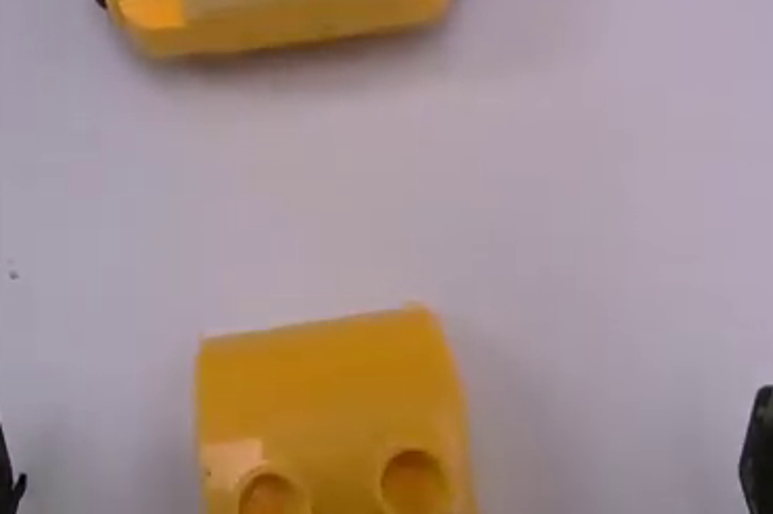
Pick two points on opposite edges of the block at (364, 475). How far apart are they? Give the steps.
Actual size ~ 3.0 cm
Edge pixels: (202, 487), (468, 468)
Size in pixels = sqrt((468 - 202)**2 + (487 - 468)**2) = 267 px
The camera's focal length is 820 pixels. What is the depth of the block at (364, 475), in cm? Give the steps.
Depth = focal length * actual size / size in pixels = 820 * 3.0 / 267 = 9.2 cm
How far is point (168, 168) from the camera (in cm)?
13.1
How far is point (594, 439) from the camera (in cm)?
11.9
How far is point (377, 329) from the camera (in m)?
0.107
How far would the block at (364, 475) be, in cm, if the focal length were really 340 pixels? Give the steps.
Depth = focal length * actual size / size in pixels = 340 * 3.0 / 267 = 3.8 cm
